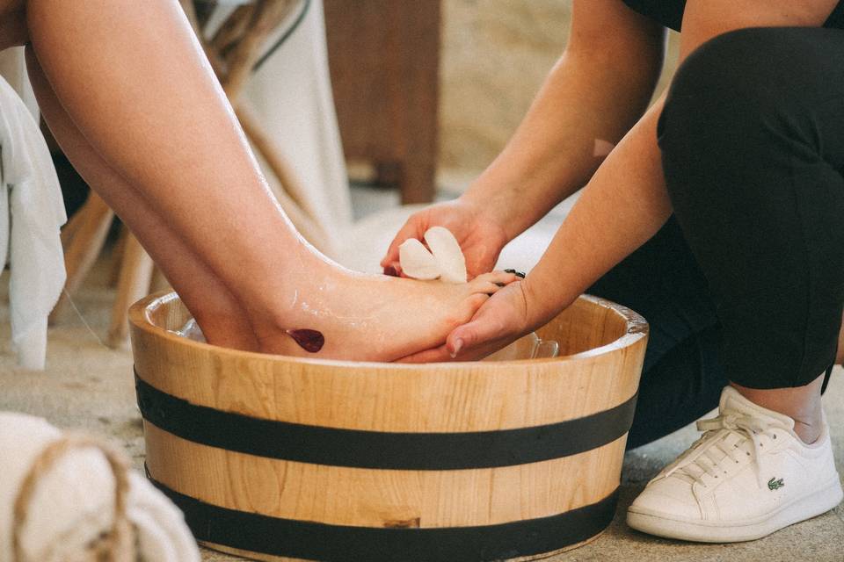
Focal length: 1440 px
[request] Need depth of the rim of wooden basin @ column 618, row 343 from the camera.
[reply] 1151 mm
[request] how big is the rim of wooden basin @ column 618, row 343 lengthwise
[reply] 430 mm
